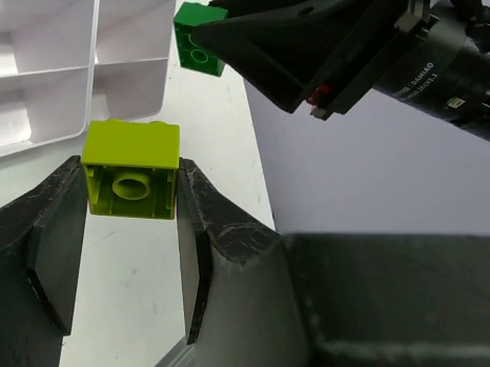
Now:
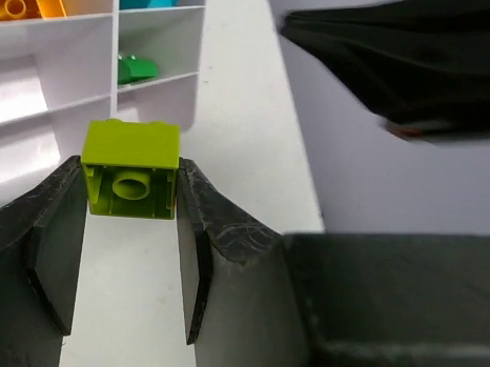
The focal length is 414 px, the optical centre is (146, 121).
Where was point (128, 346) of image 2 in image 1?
[91, 326]
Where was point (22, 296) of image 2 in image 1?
on the gripper
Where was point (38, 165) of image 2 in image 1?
[10, 139]
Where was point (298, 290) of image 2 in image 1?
on the gripper
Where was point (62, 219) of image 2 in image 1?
on the gripper
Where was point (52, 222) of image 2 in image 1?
on the gripper
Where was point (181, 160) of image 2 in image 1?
on the gripper
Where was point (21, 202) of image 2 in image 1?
on the gripper
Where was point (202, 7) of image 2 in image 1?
out of view
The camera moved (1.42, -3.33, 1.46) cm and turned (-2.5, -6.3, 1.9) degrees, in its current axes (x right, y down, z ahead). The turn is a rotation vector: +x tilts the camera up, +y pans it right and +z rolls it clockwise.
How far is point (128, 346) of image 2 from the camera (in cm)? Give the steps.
In image 1: (91, 326)
Lens distortion: small
With the camera's turn undone = (91, 326) rotated by (2.5, 6.3, -1.9) degrees = (144, 303)
Parallax in y = 303 - 346 = -43 px
Pixels from centre = 303 - 121 = 182 px
Depth = (focal length × move down - pixels from centre × move ahead) / parallax = (414 × (-3.33) - 182 × 1.46) / (-43) = (-1378.62 - 265.72) / (-43) = -1644.34 / (-43) = 38.2 cm
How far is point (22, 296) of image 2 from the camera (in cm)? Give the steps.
In image 1: it moves with the camera, so can't triangulate
Depth ≈ 7.0 cm
